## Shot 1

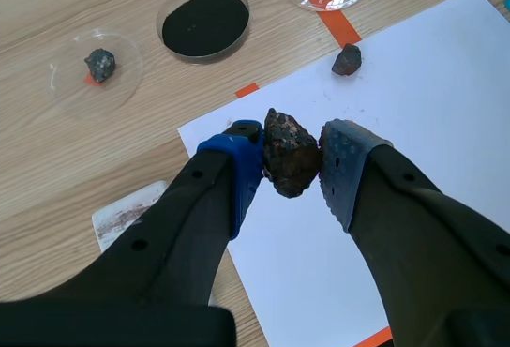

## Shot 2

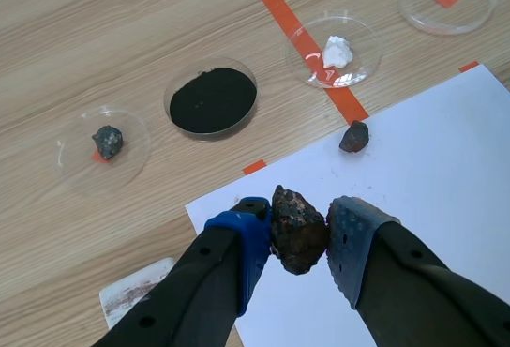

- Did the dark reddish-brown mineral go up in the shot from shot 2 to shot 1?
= yes
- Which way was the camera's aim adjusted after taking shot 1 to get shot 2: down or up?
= up
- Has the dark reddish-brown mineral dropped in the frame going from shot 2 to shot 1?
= no
